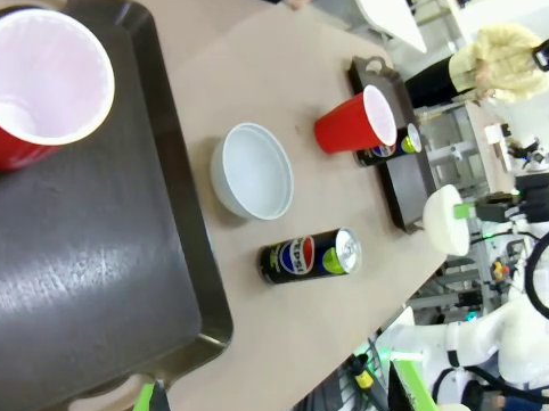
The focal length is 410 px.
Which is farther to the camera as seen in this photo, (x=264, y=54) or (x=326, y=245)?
(x=264, y=54)

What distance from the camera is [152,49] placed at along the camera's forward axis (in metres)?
0.408

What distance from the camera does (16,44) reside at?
0.744ft

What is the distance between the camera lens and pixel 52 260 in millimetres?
312

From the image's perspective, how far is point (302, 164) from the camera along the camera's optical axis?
2.069ft

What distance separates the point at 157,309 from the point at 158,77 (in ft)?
0.781

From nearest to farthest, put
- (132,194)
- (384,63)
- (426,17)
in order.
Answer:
1. (132,194)
2. (384,63)
3. (426,17)

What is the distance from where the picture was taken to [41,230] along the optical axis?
0.308m

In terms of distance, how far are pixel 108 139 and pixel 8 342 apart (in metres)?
0.214

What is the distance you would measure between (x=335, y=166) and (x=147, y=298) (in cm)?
42.6

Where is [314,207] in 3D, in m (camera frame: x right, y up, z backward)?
(0.063, -0.003, -0.636)

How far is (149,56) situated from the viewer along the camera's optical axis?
0.410 metres

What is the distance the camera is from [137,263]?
382 millimetres

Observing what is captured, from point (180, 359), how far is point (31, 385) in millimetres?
153

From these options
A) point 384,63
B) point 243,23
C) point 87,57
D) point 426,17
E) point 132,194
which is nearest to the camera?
point 87,57

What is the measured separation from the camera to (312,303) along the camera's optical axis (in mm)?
577

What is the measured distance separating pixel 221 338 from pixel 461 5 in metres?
3.752

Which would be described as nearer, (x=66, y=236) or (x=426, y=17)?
(x=66, y=236)

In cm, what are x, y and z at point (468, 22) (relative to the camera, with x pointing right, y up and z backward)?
(172.7, 162.6, -314.0)

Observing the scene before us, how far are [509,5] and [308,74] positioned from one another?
11.028 ft

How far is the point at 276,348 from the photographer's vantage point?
501 millimetres

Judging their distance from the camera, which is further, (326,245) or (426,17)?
(426,17)

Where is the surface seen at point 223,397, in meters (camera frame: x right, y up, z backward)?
(-0.054, -0.213, -0.421)
